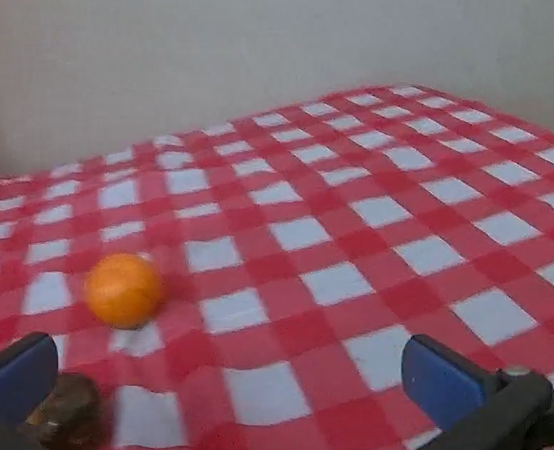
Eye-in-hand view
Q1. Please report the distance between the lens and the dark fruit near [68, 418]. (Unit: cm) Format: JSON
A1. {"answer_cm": 17.7}

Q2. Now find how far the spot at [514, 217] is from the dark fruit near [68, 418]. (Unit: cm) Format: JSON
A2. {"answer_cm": 26.7}

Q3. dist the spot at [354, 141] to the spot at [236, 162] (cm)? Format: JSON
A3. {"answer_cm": 10.5}

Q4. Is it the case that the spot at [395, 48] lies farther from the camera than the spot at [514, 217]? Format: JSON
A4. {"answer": true}

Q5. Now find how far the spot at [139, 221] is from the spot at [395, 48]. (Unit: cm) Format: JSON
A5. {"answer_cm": 39.8}

